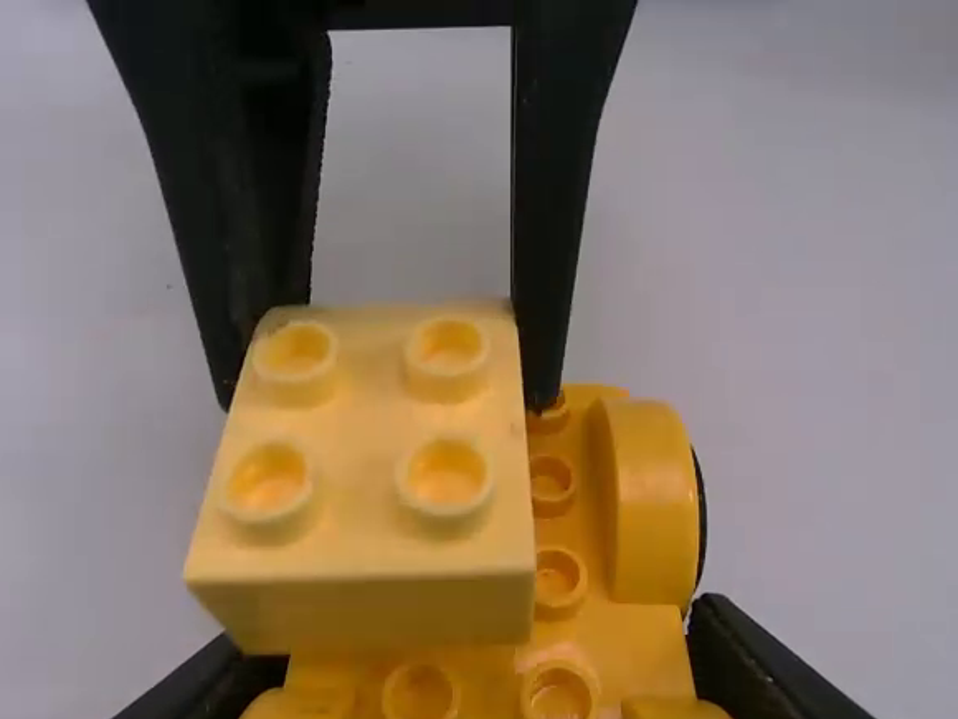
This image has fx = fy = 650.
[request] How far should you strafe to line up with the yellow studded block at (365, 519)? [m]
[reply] left 0.012
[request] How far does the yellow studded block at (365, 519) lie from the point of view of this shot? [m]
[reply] 0.064
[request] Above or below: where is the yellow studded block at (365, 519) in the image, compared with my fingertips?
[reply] above
